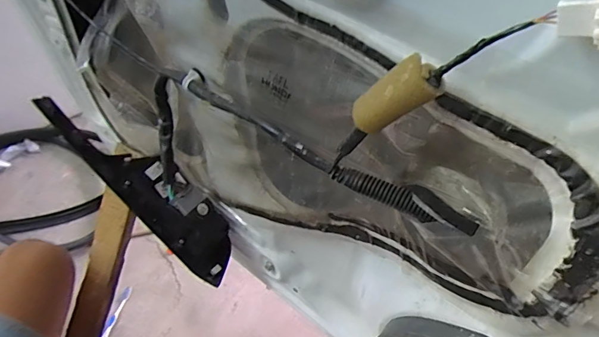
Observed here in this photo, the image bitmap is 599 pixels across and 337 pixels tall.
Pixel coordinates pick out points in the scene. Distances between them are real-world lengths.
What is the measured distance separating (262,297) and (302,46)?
825mm

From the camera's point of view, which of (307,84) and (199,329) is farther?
(199,329)

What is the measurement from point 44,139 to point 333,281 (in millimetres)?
1387

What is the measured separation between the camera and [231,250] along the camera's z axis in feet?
1.948

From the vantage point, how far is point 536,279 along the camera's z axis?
25.5 centimetres

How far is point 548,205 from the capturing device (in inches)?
9.13

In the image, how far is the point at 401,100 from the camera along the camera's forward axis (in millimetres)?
232

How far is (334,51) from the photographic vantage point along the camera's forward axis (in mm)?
307

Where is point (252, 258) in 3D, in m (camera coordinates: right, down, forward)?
(-0.065, 0.125, 0.594)

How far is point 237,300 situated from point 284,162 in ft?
2.266

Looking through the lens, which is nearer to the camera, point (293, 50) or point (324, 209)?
point (293, 50)

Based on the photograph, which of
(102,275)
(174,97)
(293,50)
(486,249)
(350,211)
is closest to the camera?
(486,249)

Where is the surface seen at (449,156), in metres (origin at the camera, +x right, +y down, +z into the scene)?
(0.105, -0.008, 0.301)

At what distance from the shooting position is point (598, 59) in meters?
0.190

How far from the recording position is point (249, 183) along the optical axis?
19.77 inches

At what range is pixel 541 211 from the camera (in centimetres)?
23.6

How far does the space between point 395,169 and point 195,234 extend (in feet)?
0.949

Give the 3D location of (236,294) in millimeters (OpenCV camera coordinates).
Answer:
(-155, 311, 1054)

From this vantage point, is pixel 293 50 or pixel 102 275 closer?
pixel 293 50

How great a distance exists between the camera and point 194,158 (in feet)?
1.910

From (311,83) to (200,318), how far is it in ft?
2.730

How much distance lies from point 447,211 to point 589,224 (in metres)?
0.088

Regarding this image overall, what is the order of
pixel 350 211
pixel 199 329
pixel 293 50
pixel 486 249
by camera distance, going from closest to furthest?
pixel 486 249 < pixel 293 50 < pixel 350 211 < pixel 199 329
